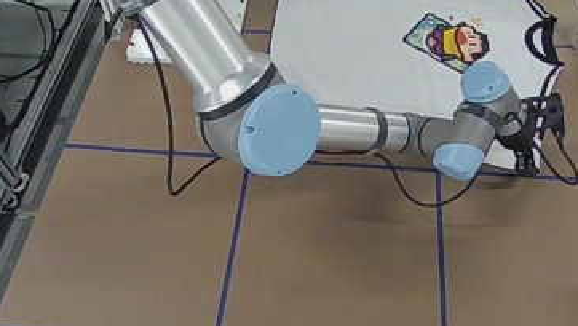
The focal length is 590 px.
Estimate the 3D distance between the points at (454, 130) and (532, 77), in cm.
50.1
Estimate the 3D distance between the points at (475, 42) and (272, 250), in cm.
74.6
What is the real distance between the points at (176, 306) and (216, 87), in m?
0.512
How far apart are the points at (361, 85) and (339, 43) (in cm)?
15.3
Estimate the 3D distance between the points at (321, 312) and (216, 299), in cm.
19.3
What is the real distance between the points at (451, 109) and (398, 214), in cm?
30.4
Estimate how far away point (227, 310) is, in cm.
105.8
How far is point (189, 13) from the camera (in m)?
0.659
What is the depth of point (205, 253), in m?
1.125
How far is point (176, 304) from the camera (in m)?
1.063
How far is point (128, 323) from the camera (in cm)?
104.4
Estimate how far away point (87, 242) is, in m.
1.139
